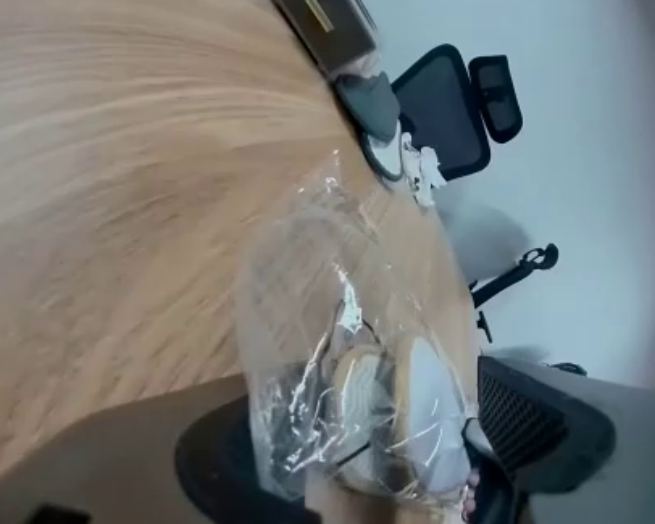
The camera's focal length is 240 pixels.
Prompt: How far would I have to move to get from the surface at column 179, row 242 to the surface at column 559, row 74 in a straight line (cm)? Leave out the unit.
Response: 165.3

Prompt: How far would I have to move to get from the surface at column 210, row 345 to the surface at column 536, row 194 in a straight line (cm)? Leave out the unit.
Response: 161.6

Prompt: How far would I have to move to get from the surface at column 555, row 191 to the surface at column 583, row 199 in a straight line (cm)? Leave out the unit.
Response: 20.8

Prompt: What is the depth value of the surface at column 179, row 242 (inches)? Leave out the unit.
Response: 3.4

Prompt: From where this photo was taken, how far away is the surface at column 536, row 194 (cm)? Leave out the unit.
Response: 104.2

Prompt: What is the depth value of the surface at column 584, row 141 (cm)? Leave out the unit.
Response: 76.3

